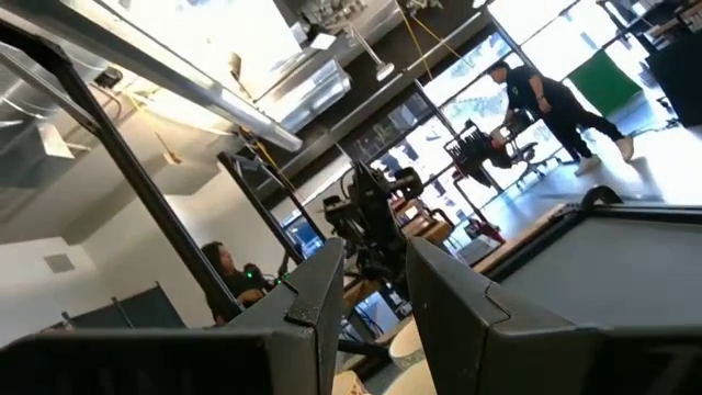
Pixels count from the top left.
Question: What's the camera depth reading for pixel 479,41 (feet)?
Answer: Its depth is about 14.0 ft.

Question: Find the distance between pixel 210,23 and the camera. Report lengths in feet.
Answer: 8.4 ft or so.

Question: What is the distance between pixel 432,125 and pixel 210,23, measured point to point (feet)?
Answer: That's roughly 8.9 ft.

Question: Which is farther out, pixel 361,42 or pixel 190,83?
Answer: Looks like pixel 361,42.

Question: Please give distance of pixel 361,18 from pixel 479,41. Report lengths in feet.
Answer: 5.1 ft or so.

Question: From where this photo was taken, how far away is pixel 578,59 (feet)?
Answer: I'd estimate 12.6 ft.

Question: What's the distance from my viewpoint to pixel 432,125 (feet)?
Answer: That's 14.2 ft.

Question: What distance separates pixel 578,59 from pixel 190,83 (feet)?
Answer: Around 12.8 ft.

